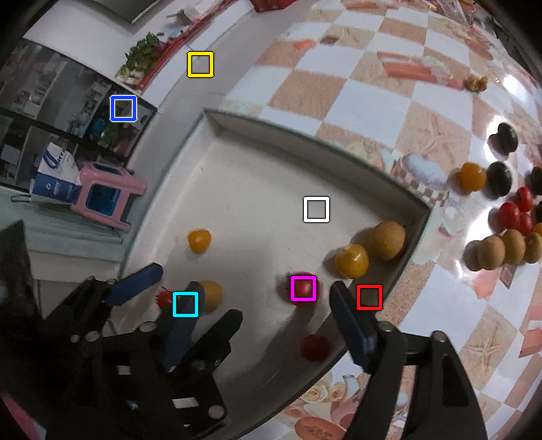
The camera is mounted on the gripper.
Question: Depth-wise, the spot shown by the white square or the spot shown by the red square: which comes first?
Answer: The spot shown by the red square

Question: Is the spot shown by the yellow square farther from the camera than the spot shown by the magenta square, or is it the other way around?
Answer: The spot shown by the yellow square

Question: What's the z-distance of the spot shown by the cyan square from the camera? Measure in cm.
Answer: Approx. 9.2 cm

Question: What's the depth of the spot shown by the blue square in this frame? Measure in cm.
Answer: Approx. 104.0 cm

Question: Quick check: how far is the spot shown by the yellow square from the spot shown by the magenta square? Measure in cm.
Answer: Approx. 188.3 cm

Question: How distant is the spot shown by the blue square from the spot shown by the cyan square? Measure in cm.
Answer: Approx. 165.5 cm

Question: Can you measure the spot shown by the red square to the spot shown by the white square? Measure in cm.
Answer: Approx. 7.4 cm

